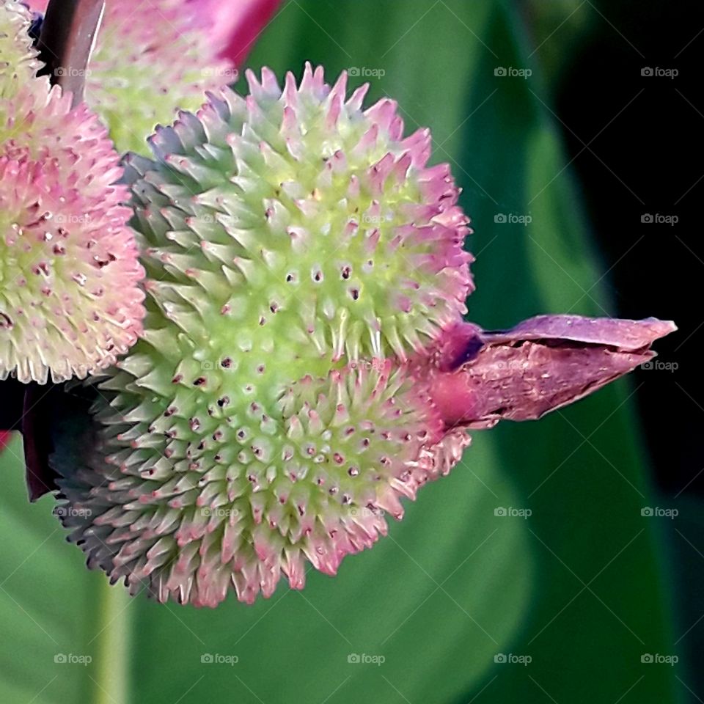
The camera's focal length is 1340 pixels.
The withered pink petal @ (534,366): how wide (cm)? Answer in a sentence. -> In reality, the withered pink petal @ (534,366) is 0.5 cm wide.
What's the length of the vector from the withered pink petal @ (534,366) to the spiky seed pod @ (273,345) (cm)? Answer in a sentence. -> The 3D distance between the withered pink petal @ (534,366) and the spiky seed pod @ (273,345) comes to 1.4 cm.
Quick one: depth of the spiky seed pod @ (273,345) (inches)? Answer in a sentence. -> Relative to the camera, the spiky seed pod @ (273,345) sits at a depth of 2.8 in.
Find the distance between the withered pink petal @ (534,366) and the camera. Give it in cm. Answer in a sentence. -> Seen from the camera, the withered pink petal @ (534,366) lies at a depth of 7.2 cm.
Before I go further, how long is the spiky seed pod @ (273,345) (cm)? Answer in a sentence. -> The physical length of the spiky seed pod @ (273,345) comes to roughly 2.9 cm.
